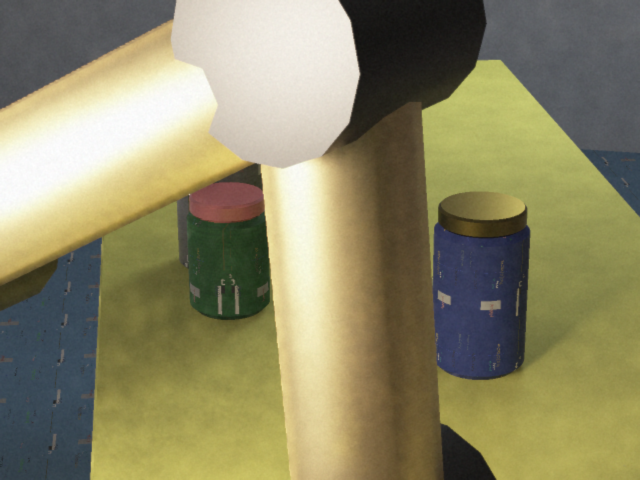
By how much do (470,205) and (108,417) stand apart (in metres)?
0.320

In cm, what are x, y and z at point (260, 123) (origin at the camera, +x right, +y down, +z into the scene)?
(-2.7, -5.2, 69.4)

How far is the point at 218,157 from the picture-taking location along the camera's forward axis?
725mm

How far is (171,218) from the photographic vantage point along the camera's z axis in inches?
61.21

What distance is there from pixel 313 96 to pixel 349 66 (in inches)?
0.98

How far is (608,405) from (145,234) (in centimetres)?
53.6

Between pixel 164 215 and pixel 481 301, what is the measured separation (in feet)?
1.576

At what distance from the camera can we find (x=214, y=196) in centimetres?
130.4

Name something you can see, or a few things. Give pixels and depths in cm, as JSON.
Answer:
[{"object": "jar", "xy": [480, 284], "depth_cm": 117.6}]

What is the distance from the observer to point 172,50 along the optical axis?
0.713 metres

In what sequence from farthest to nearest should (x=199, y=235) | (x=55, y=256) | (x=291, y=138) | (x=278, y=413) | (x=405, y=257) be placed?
(x=199, y=235), (x=278, y=413), (x=55, y=256), (x=405, y=257), (x=291, y=138)

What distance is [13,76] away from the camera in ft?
13.717

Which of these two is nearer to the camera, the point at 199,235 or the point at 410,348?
the point at 410,348

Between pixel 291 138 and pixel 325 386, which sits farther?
pixel 325 386

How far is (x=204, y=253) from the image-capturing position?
1298 millimetres

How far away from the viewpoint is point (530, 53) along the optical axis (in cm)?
383.5

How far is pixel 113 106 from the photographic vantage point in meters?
0.720

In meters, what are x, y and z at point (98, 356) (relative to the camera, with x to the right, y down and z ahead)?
(-0.180, 0.095, 1.255)
